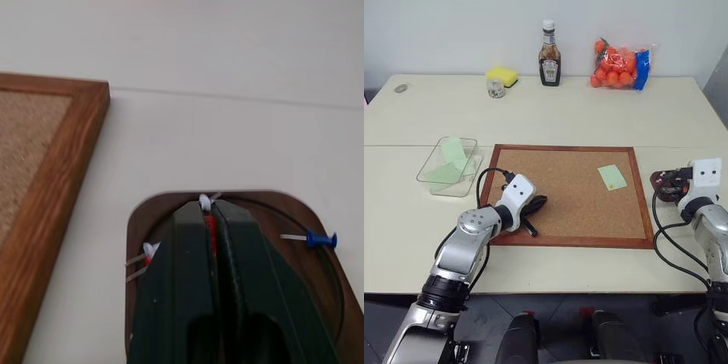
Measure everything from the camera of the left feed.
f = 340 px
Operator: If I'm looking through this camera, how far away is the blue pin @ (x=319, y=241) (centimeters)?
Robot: around 16.0 cm
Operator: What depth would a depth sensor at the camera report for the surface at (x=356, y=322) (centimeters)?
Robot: around 14.0 cm
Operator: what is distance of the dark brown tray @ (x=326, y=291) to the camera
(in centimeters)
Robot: around 14.5 cm
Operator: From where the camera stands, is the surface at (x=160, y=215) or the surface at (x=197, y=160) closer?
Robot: the surface at (x=160, y=215)
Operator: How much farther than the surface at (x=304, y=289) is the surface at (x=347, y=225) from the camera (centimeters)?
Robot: around 11.8 cm
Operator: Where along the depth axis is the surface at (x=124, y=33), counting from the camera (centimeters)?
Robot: around 31.6 cm
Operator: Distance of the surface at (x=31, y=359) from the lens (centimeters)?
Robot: around 12.1 cm
